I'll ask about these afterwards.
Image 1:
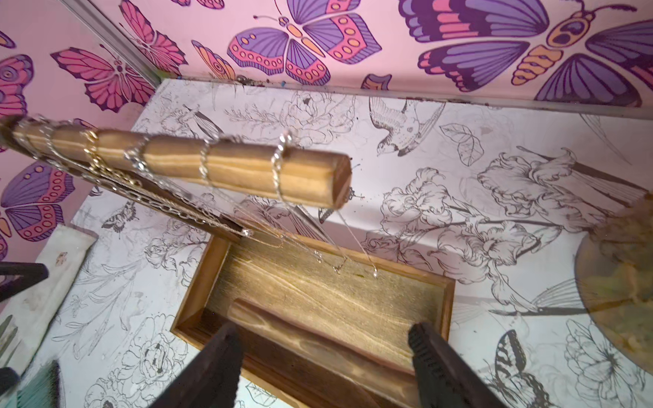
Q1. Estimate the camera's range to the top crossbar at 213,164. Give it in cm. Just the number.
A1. 9.0

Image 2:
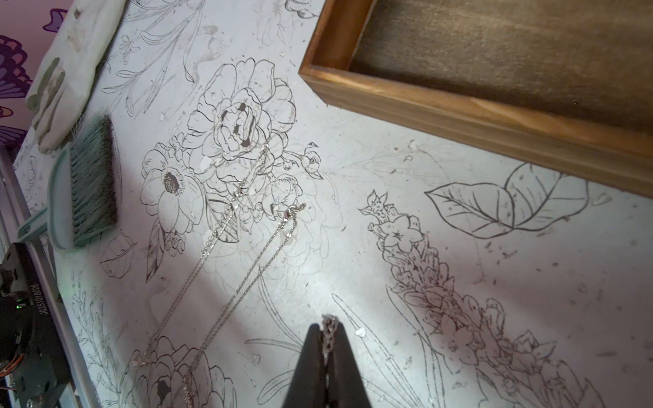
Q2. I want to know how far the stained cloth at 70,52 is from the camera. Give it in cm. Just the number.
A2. 31.6

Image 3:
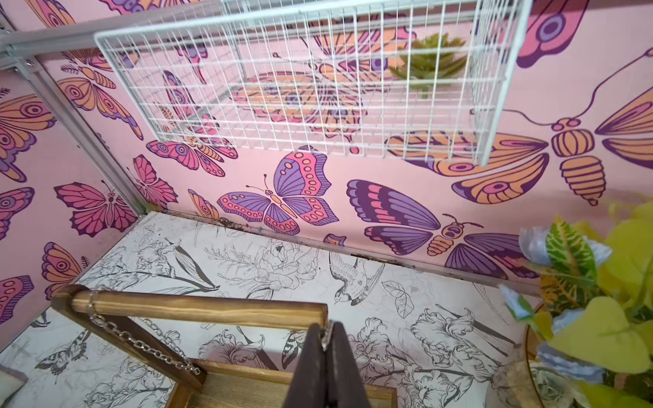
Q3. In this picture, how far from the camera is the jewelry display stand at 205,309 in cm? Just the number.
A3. 19.3

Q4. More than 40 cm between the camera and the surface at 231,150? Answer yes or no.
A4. Yes

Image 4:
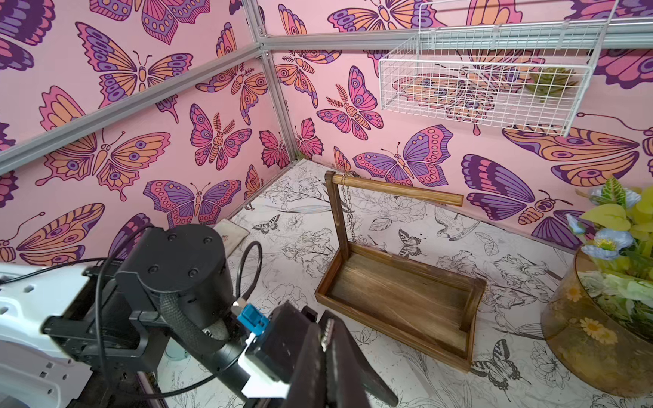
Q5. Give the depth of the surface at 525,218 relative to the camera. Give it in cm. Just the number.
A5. 60.3

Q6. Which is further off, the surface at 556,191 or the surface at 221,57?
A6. surface at 221,57

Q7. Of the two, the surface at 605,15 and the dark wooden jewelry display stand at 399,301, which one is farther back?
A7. dark wooden jewelry display stand at 399,301

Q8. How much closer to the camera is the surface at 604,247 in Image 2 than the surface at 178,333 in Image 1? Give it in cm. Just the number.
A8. 20.3

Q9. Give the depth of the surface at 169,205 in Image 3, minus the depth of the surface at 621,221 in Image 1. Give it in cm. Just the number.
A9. 47.0

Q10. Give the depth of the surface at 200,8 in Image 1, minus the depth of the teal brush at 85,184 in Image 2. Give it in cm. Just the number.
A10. 14.9

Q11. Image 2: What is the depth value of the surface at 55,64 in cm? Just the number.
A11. 33.0

